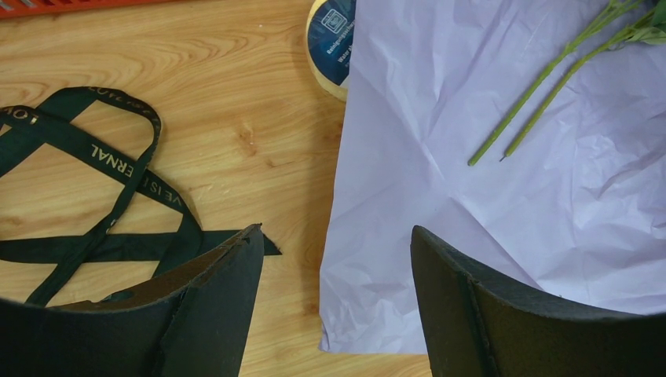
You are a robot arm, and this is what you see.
the paper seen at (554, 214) left-right offset from the gripper axis:
22.4cm to the right
the black ribbon ahead of fingertips along the tool axis:
14.8cm
axial distance tip to the dark blue label:
22.5cm
the paper distance along gripper axis:
12.2cm
